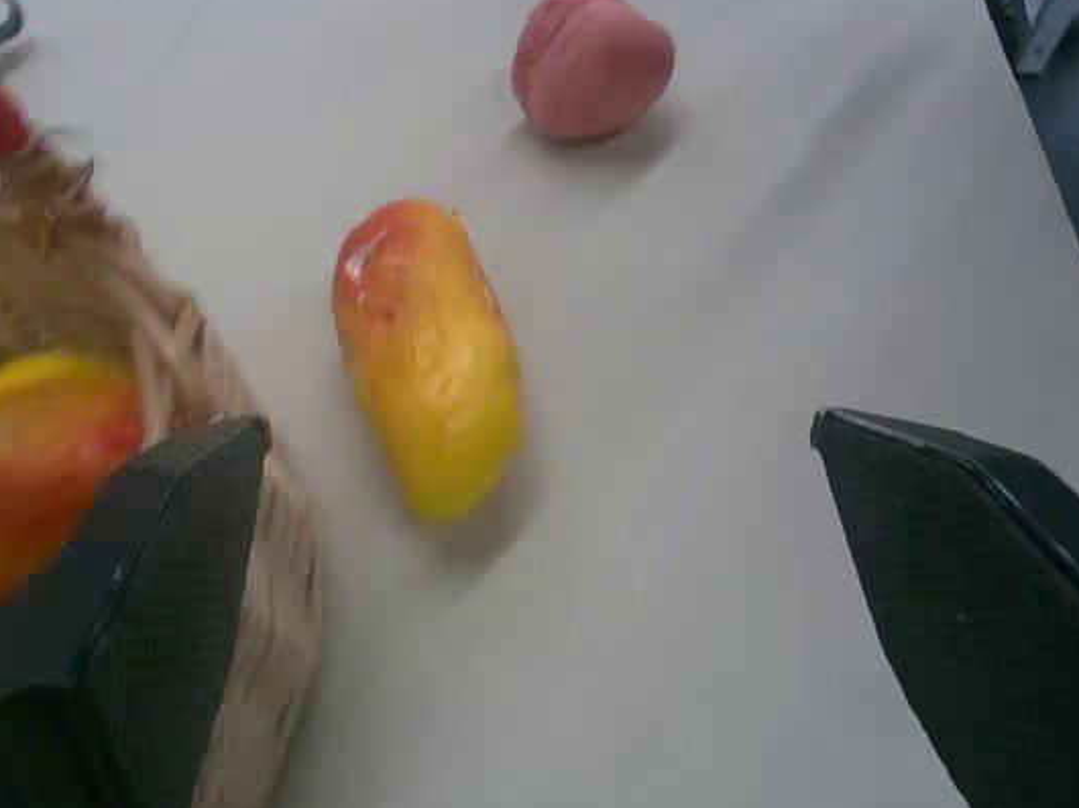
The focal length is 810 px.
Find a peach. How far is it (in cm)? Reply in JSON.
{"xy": [591, 60], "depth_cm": 30.8}
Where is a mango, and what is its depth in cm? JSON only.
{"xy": [426, 355], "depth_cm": 22.9}
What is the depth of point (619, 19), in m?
0.304
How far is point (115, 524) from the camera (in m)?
0.070
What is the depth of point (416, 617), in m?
0.231
